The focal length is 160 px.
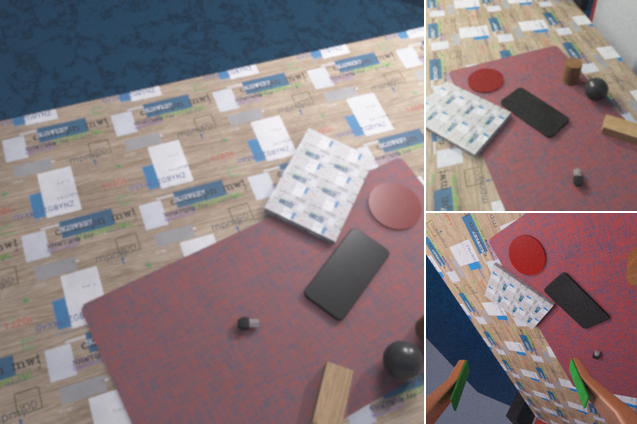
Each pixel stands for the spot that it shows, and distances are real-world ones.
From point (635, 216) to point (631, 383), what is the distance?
459 millimetres

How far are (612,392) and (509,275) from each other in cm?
52.5

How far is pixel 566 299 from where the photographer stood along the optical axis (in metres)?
0.386

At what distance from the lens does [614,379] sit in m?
0.523

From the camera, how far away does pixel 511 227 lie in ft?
1.089

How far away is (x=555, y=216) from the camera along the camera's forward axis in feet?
0.946

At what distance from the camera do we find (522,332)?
56.2cm

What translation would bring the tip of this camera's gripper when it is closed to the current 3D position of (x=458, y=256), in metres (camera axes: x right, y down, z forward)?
(-0.205, -0.215, 0.337)

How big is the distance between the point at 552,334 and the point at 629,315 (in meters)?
0.213

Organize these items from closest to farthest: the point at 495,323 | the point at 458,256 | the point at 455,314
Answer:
the point at 458,256, the point at 495,323, the point at 455,314

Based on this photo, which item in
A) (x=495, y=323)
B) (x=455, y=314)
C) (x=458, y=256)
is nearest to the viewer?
(x=458, y=256)

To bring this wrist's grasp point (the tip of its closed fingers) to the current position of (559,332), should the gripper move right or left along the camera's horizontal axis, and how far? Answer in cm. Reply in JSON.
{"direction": "right", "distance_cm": 9.3}

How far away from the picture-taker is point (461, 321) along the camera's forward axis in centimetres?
267.6

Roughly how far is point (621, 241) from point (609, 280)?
72 millimetres

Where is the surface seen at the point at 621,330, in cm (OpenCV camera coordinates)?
(21.2, 2.7, 39.1)

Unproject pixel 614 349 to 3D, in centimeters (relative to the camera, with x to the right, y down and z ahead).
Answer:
(22.1, 8.4, 44.1)

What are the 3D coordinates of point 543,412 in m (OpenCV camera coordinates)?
(0.073, 0.615, 1.045)

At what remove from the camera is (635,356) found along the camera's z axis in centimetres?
42.7

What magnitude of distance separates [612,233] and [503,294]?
29.1 centimetres

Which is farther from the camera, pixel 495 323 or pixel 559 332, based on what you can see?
pixel 495 323

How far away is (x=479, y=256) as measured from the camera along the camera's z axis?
1.372 ft

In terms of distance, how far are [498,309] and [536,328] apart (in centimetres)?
14.6

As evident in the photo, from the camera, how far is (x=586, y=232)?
0.942 ft

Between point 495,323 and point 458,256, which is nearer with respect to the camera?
point 458,256

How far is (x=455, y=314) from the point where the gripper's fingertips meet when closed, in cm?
280.3
